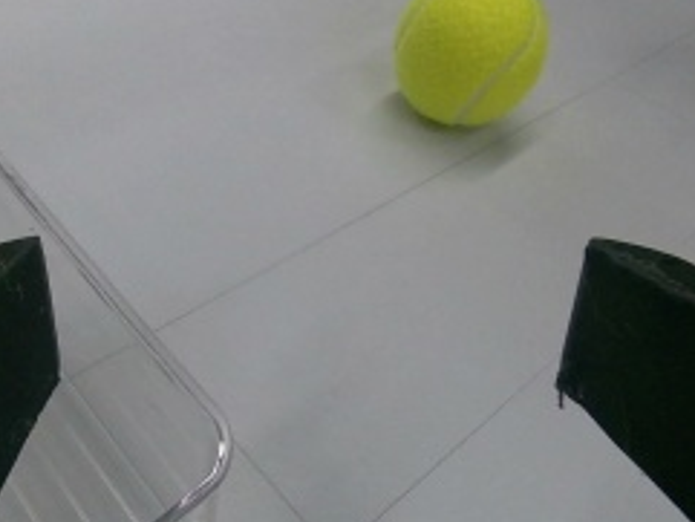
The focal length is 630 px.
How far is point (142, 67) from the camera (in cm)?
30.8
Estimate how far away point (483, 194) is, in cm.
27.3
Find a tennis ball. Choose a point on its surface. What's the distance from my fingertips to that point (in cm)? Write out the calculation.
Where the fingertips would meet: pixel (298, 299), depth ~ 10.8 cm
Tennis ball: pixel (471, 27), depth ~ 25.5 cm
Ahead = object depth - fingertip depth = 25.5 - 10.8 = 14.7 cm
Right of the fingertips ~ 7.7 cm
Down from the fingertips ~ -11.8 cm
Total distance = sqrt(ahead**2 + right**2 + down**2) = sqrt(14.7**2 + 7.7**2 + (-11.8)**2) = 20.4 cm
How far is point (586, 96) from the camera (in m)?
0.335
